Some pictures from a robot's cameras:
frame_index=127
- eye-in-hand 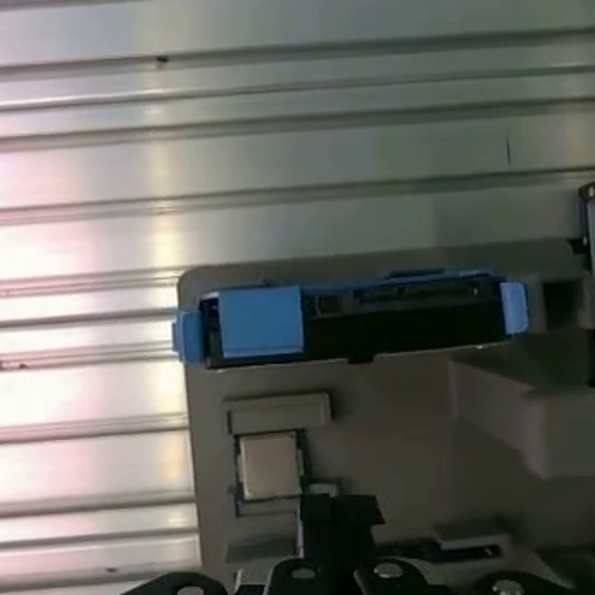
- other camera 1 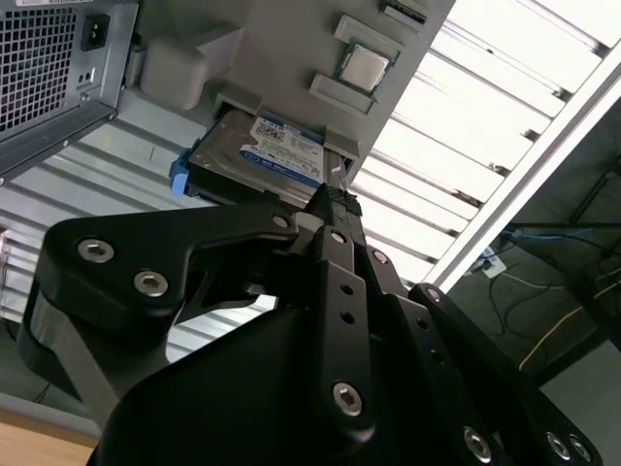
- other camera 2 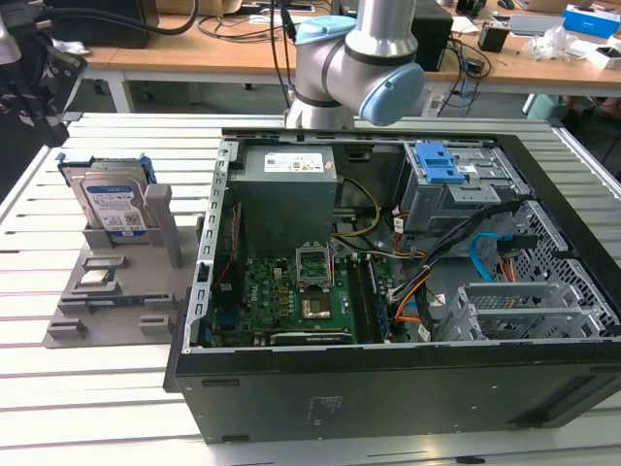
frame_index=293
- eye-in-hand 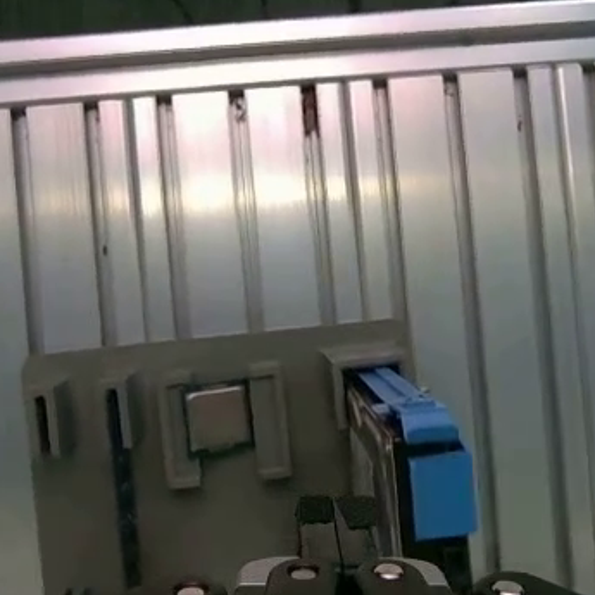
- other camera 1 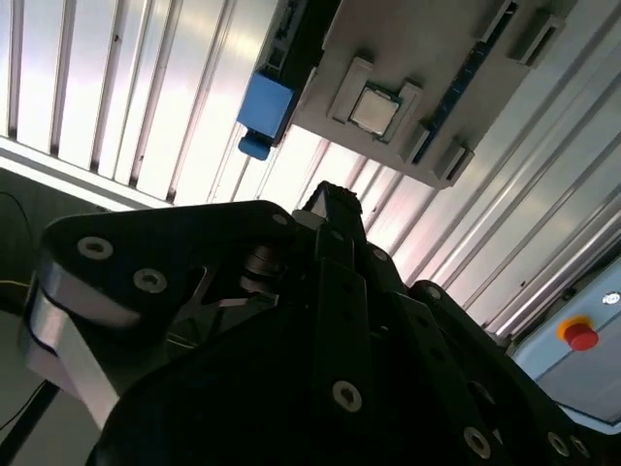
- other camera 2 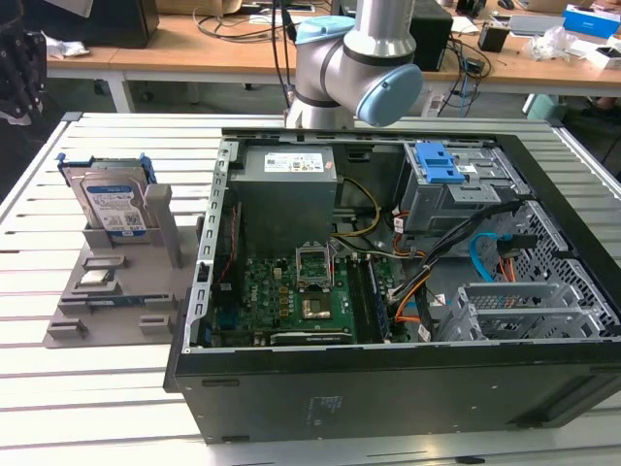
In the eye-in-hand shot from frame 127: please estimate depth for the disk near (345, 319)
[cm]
22
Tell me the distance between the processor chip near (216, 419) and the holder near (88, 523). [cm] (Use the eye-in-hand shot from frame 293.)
9
